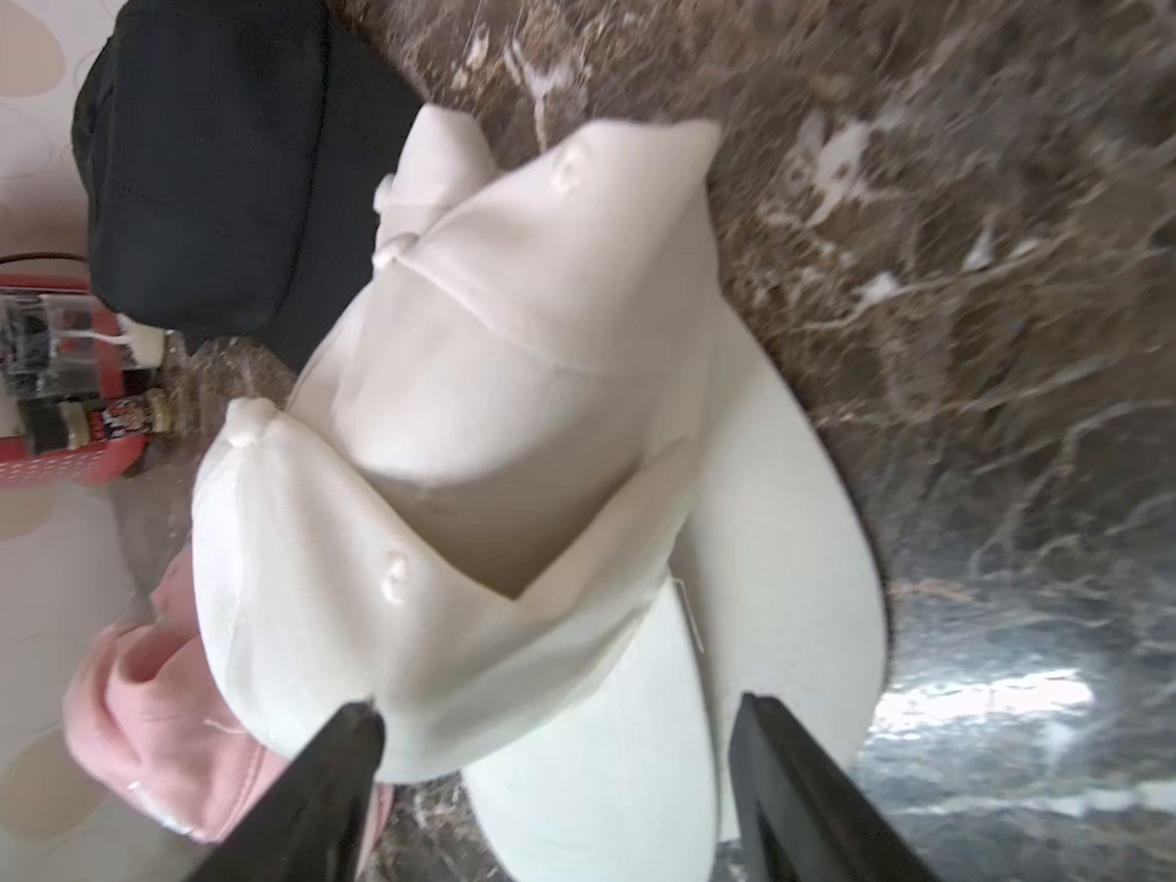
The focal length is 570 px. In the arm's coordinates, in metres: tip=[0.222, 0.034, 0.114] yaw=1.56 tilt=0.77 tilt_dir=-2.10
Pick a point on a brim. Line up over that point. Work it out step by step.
Brim: pixel (593, 781)
Spot straight below the gripper: (784, 550)
Offset right in the picture ≈ -0.070 m
Offset up in the picture ≈ -0.107 m
Picture right, in the arm's axes = (cos(yaw), sin(yaw)) = (cos(1.56), sin(1.56)) = (0.011, 1.000)
Picture up, in the arm's axes = (-sin(yaw), cos(yaw)) = (-1.000, 0.011)
Move = offset right × picture right + offset up × picture up = -0.070 × (0.011, 1.000) + (-0.107) × (-1.000, 0.011) = (0.106, -0.071) m
New position = tip + move = (0.222, 0.034) + (0.106, -0.071) = (0.328, -0.037) m
Distance to move = √(0.106² + (-0.071)²) = 0.128 m
Lined up before moving (within 0.02 m)? 0.128 ≥ 0.02, so no
